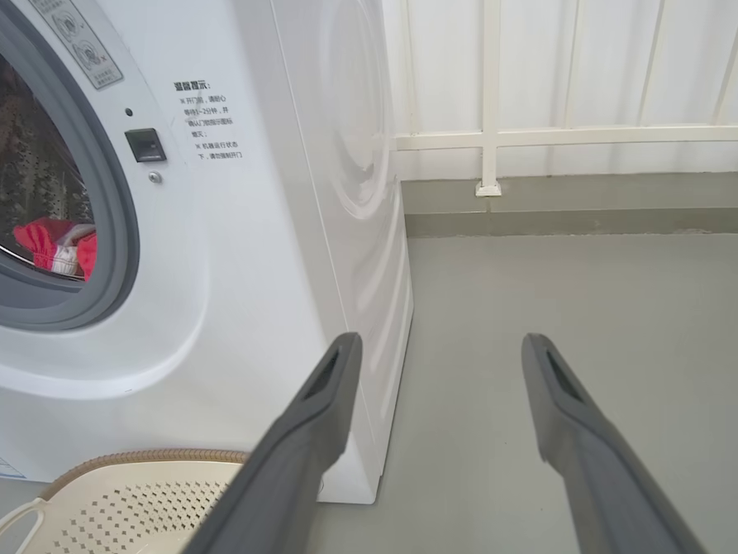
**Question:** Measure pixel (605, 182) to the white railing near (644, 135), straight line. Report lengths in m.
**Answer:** 0.154 m

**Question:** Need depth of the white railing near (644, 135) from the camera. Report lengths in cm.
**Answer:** 90.1 cm

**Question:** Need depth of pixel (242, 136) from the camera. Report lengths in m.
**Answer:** 0.259 m

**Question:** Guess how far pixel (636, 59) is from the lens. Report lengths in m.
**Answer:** 0.857 m

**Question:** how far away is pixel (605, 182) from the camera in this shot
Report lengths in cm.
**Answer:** 102.3 cm

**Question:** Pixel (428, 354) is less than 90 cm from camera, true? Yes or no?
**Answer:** Yes

